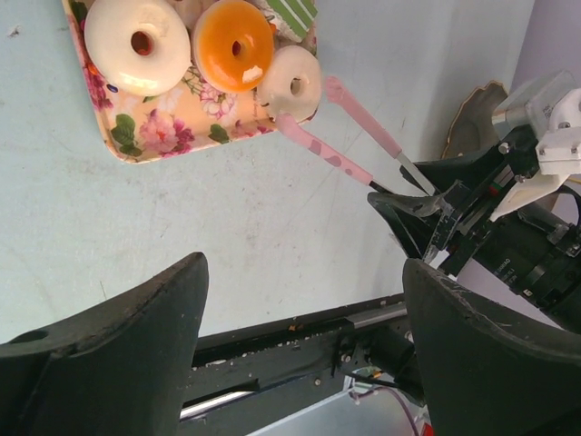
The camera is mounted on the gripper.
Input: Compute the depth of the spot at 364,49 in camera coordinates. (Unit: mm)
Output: The spot at 364,49 sits about 448 millimetres away.
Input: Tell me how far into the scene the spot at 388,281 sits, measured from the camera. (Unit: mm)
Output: It's 623 millimetres away.
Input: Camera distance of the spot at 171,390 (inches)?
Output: It's roughly 4.4 inches from the lens.
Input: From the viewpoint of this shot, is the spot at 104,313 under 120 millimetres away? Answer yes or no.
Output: yes
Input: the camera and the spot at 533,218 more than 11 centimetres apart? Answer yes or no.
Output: yes
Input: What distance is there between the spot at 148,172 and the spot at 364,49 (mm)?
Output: Looks like 284 millimetres.
